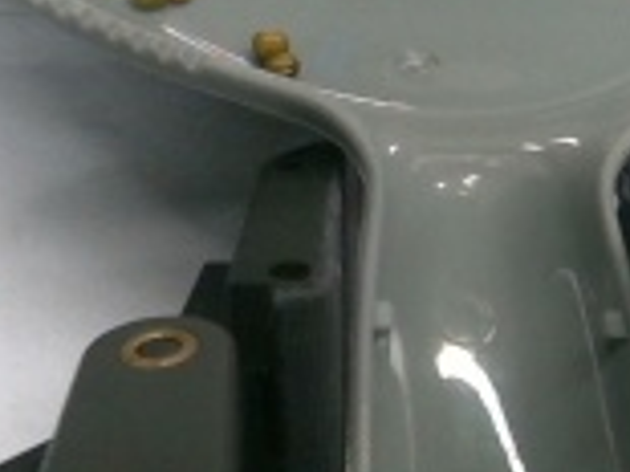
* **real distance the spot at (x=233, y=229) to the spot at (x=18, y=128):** 32 millimeters
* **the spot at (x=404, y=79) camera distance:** 119 millimeters
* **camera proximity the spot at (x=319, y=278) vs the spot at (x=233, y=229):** The spot at (x=319, y=278)
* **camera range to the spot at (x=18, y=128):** 127 millimeters
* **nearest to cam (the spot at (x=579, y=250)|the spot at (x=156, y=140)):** The spot at (x=579, y=250)
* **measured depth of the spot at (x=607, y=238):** 87 millimeters
